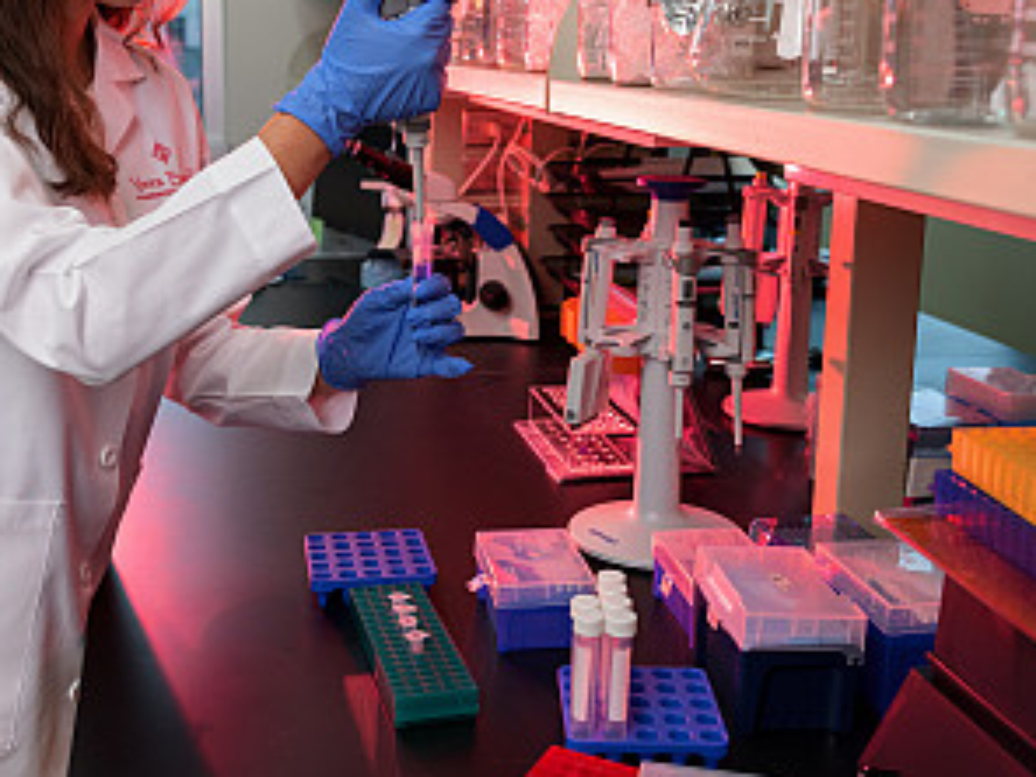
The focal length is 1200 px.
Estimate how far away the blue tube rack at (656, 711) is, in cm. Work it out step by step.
Opposite edges: (561, 714), (724, 719)
Actual size ≈ 13.9 cm
Size in pixels = √((724 - 561)² + (719 - 714)²) = 163 px
Distance from the camera = focal length · actual size / size in pixels = 1200 · 13.9 / 163 = 102.3 cm
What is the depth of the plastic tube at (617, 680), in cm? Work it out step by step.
Opposite edges: (621, 606), (613, 736)
Actual size ≈ 10.8 cm
Size in pixels = √((621 - 613)² + (736 - 606)²) = 130 px
Distance from the camera = focal length · actual size / size in pixels = 1200 · 10.8 / 130 = 99.7 cm
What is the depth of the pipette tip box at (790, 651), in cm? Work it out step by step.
Opposite edges: (780, 547), (780, 732)
Actual size ≈ 16.1 cm
Size in pixels = 732 - 547 = 185 px
Distance from the camera = focal length · actual size / size in pixels = 1200 · 16.1 / 185 = 104.4 cm
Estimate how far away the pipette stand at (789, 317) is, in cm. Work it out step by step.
Opposite edges: (791, 178), (768, 430)
Actual size ≈ 40.0 cm
Size in pixels = √((791 - 768)² + (430 - 178)²) = 253 px
Distance from the camera = focal length · actual size / size in pixels = 1200 · 40.0 / 253 = 189.7 cm
